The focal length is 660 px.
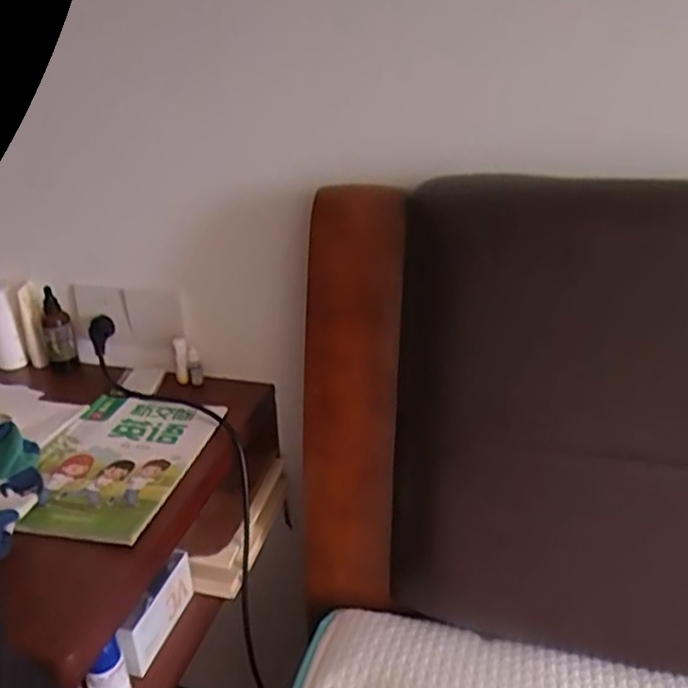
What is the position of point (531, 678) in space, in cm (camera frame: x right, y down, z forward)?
(21.1, 37.7, 74.5)

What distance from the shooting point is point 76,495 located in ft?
2.392

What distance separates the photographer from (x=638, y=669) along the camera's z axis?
2.466 feet

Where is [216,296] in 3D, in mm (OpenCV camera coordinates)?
(-176, -66, 910)

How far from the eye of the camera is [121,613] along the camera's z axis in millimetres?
627

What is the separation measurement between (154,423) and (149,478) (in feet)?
0.390

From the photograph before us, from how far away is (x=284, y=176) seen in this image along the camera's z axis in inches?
32.26

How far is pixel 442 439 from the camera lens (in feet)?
2.491

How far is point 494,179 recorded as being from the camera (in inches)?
28.98

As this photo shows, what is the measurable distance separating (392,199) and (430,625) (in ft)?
1.709

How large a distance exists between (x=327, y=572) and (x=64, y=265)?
579 mm

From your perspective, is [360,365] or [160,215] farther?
[160,215]

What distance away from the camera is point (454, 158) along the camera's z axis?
689 millimetres

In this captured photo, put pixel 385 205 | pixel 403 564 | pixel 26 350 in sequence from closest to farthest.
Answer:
pixel 385 205
pixel 403 564
pixel 26 350

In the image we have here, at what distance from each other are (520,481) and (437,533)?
135mm

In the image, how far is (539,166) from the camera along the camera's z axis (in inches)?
26.47

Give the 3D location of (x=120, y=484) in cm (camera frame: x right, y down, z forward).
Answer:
(-25.3, 15.9, 74.6)

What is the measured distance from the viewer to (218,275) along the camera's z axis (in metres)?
0.895

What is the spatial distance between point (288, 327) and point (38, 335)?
40.1 cm

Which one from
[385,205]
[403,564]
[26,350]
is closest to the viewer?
[385,205]

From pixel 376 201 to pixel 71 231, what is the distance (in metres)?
0.494

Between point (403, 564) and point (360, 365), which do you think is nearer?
point (360, 365)

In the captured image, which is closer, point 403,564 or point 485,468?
point 485,468
